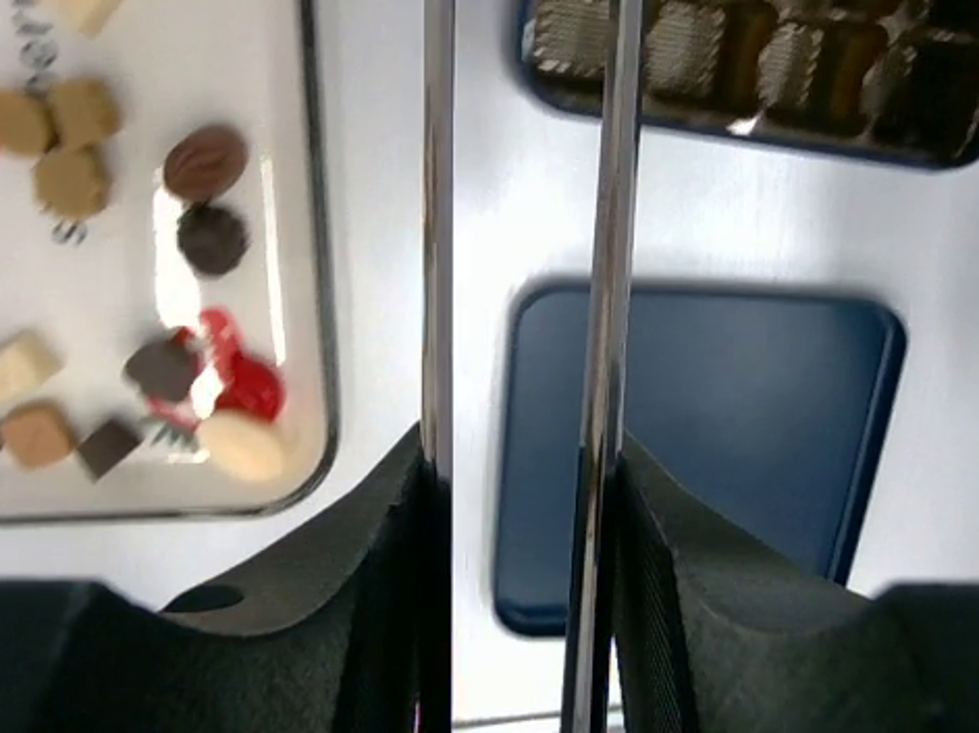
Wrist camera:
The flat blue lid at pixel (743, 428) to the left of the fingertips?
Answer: No
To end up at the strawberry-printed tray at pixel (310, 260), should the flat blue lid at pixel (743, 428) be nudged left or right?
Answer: Left
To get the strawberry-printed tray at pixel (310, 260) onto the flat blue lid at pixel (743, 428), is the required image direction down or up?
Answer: Down
